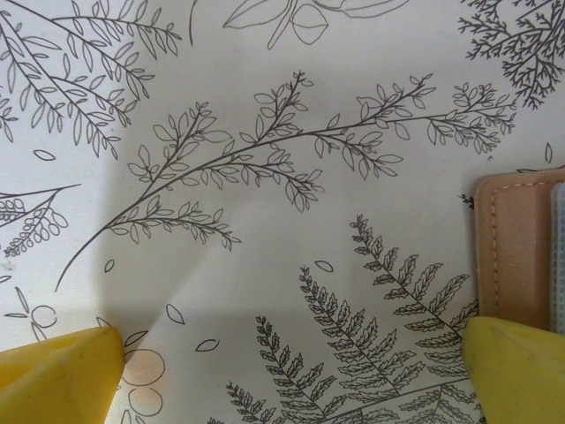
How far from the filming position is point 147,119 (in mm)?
90

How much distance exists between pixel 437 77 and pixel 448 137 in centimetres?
1.6

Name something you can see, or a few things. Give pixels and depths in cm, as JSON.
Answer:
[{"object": "card holder", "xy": [516, 256], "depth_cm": 8.7}]

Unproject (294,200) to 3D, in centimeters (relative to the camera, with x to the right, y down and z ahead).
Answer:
(0.2, -0.3, 9.1)

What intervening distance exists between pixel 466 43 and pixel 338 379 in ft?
0.313

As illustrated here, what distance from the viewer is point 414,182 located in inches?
3.56

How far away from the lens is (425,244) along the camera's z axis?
0.301 ft

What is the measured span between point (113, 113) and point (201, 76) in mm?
25

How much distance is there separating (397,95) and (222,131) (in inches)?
1.82

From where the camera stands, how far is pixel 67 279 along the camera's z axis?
0.093 meters

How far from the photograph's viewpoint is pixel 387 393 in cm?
9.5

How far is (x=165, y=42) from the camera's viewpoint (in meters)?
0.088

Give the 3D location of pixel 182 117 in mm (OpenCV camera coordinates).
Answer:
(-27, -25, 90)

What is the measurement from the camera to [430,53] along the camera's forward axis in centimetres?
8.8

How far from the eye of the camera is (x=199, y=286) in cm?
9.3
